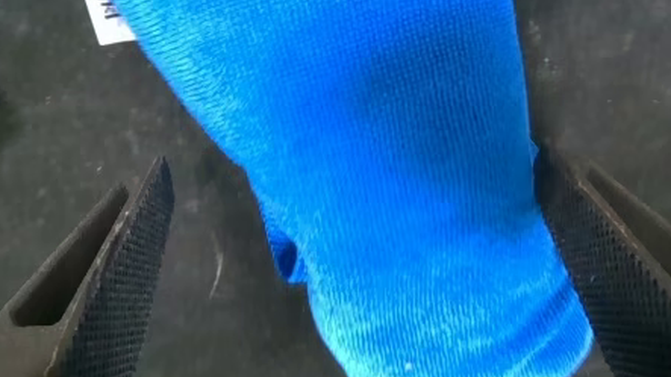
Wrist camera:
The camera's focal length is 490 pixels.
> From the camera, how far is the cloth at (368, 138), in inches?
4.2
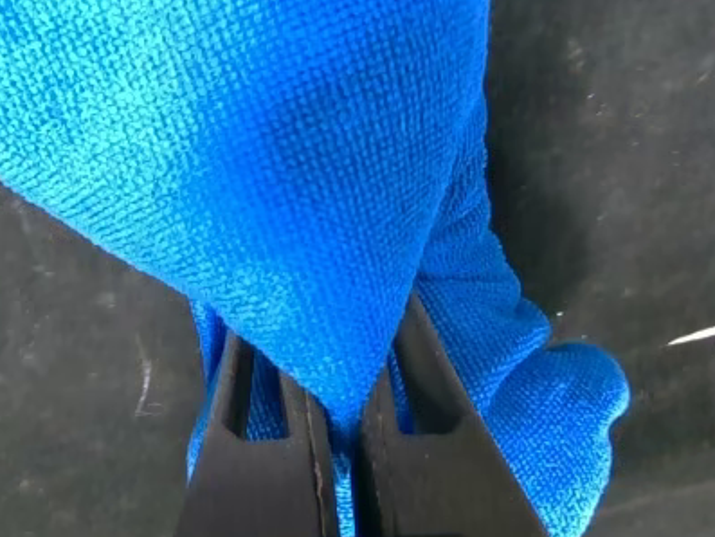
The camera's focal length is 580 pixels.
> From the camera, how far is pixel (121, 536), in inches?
6.5
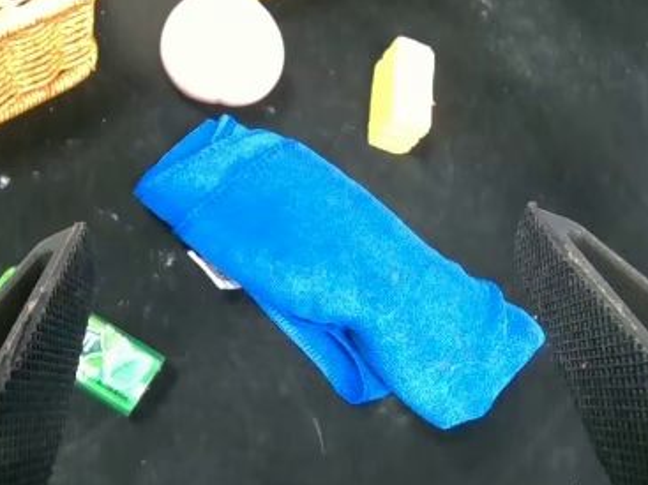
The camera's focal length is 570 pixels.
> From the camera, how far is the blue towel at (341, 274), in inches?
10.5
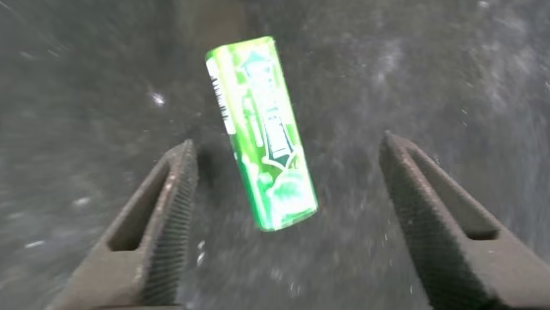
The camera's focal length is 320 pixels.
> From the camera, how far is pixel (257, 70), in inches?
5.3
